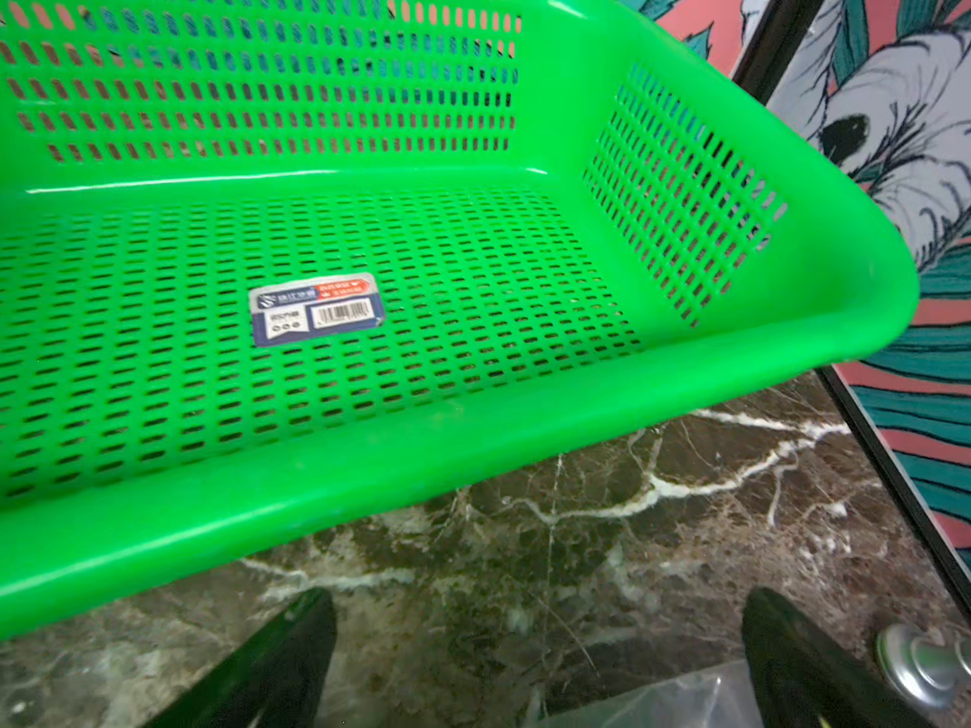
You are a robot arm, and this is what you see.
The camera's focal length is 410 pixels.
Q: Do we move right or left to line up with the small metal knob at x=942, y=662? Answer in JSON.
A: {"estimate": "right"}
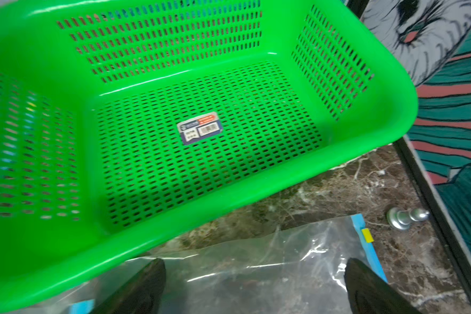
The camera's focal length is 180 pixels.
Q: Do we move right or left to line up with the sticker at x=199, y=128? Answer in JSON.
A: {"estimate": "left"}
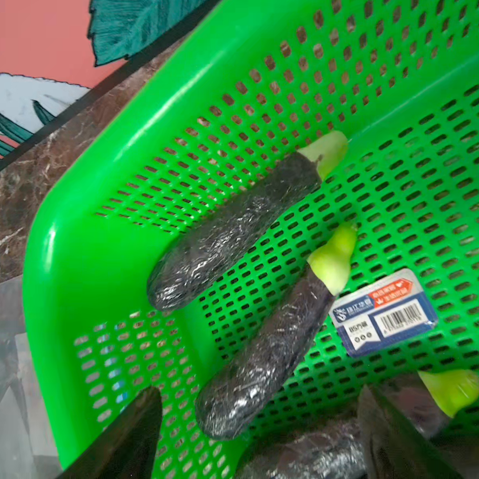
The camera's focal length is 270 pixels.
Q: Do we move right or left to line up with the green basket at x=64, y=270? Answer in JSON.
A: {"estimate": "left"}
